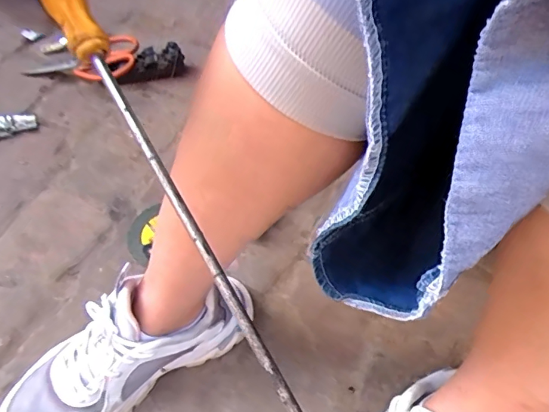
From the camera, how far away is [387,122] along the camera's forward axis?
19.0 cm

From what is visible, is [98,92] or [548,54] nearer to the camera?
[548,54]

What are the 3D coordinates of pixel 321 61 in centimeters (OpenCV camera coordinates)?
(2.2, -6.8, 21.9)

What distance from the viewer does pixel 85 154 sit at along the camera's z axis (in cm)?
67.6

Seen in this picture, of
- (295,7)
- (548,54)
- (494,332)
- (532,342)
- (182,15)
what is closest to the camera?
(548,54)

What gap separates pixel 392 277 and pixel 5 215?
0.522m

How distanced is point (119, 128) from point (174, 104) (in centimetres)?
9.7

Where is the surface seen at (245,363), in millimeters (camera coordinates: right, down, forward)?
(-33, 177, 521)

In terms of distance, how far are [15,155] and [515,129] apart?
2.326 feet

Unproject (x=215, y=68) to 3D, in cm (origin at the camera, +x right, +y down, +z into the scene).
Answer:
(-3.5, -8.0, 27.0)

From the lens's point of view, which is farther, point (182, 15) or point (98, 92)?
point (182, 15)

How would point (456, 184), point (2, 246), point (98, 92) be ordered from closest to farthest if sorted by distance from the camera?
1. point (456, 184)
2. point (2, 246)
3. point (98, 92)

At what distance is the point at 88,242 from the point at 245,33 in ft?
1.413

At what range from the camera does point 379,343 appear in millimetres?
544

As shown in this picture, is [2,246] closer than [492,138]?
No

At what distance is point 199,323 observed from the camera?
450mm

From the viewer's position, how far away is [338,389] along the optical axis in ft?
1.661

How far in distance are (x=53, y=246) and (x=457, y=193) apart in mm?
526

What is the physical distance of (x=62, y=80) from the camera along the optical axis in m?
0.771

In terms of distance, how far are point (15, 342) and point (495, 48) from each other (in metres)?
0.547

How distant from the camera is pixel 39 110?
2.372 ft

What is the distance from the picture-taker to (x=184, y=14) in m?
0.924

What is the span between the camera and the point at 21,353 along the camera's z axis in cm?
50.5
